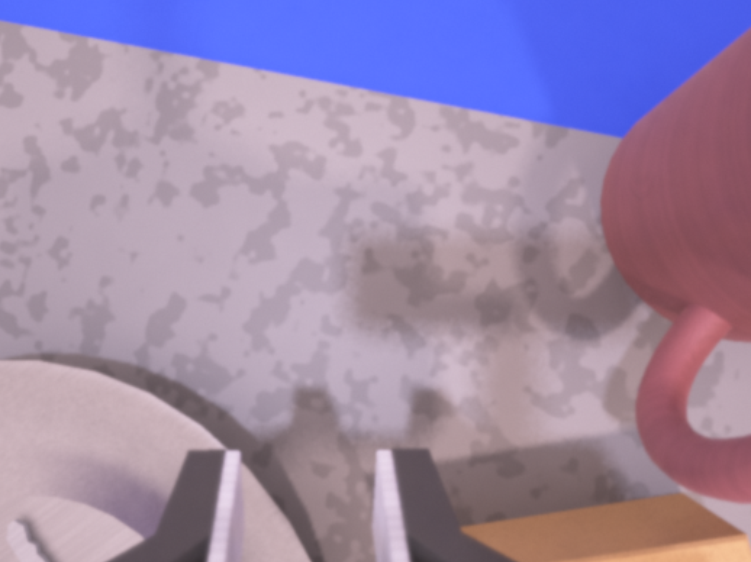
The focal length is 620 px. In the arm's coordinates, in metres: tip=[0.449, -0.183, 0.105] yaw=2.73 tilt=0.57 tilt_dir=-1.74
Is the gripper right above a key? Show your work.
Key: pixel (34, 558)
Going straight down, the gripper lands at: (344, 424)
Error right in the picture ~ -0.090 m
Error up in the picture ~ -0.039 m
Picture right, in the arm's axes = (cos(yaw), sin(yaw)) = (cos(2.73), sin(2.73)) = (-0.916, 0.400)
Picture up, in the arm's axes = (-sin(yaw), cos(yaw)) = (-0.400, -0.916)
Move = error right * picture right + error up * picture up = -0.090 * (-0.916, 0.400) + (-0.039) * (-0.400, -0.916) = (0.098, 0.000) m
Target = tip + move = (0.449, -0.183) + (0.098, 0.000) = (0.547, -0.183) m
Distance to move = sqrt(0.098**2 + 0.000**2) = 0.098 m
Lined up (within 0.02 m)? 0.098 >= 0.02, so no
